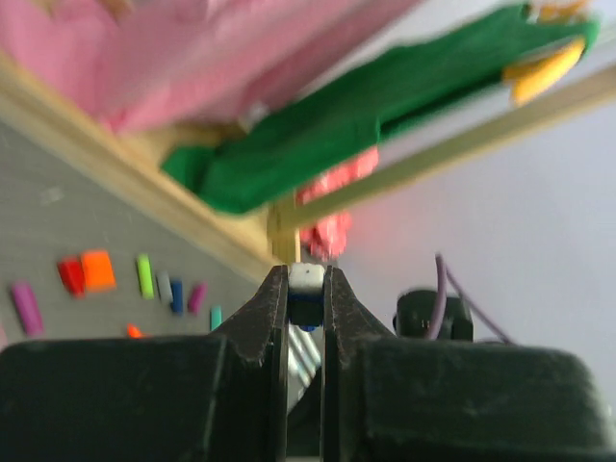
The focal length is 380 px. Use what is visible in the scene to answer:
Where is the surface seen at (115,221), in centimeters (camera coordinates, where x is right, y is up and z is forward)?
(-20.6, 1.1, 39.9)

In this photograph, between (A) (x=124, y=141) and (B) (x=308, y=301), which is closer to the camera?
(B) (x=308, y=301)

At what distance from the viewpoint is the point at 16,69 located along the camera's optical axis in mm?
302

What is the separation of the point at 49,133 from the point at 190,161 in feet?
0.618

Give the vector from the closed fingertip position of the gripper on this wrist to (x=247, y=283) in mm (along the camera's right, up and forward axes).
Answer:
(-90, -61, 424)

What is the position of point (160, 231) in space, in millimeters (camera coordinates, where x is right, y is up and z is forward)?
(-178, 1, 451)

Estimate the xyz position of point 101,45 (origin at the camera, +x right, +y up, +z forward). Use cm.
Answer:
(-23.1, 20.9, 41.7)

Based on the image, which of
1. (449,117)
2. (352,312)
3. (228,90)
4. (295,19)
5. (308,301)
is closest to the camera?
(352,312)

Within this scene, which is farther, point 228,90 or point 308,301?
point 228,90

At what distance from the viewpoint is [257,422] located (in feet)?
0.205

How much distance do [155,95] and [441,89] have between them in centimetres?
29.1

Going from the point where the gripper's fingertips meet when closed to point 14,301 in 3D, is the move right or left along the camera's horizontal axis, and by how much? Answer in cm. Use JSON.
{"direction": "left", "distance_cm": 22.6}

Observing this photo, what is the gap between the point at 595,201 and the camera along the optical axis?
751mm

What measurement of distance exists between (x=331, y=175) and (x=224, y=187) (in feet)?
1.144

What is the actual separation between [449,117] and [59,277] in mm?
895

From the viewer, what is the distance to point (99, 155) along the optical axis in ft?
1.208

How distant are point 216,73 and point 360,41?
0.736ft

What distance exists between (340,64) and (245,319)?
22.78 inches

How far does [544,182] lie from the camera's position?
2.636 ft

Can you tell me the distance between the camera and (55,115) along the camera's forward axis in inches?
12.98

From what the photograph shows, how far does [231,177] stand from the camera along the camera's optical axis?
1.551ft

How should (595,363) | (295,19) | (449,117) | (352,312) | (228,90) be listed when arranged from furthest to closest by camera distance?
(449,117), (595,363), (228,90), (295,19), (352,312)

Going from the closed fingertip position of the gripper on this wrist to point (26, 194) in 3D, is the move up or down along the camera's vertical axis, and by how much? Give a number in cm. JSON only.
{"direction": "up", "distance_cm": 5.0}

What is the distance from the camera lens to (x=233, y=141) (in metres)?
0.618

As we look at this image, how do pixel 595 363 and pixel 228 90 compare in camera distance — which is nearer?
pixel 228 90

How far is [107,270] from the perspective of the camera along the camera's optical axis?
1.182 feet

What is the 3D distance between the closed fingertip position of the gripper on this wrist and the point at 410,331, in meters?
0.230
